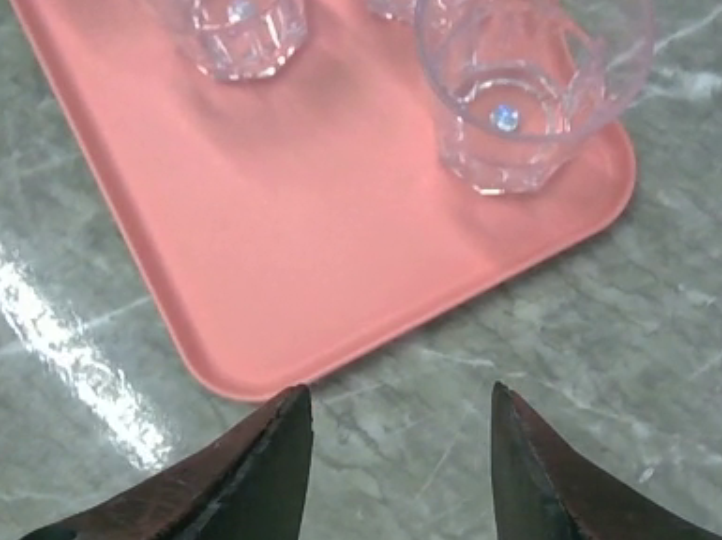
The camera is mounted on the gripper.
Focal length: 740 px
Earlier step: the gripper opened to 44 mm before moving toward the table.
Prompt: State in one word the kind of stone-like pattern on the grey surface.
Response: Marbled

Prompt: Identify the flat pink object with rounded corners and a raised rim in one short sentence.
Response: It is a tray.

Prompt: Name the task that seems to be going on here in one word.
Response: Clearing

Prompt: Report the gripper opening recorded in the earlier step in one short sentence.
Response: The gripper opened to 44 mm.

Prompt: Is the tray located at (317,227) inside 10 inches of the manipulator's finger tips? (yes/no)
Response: yes

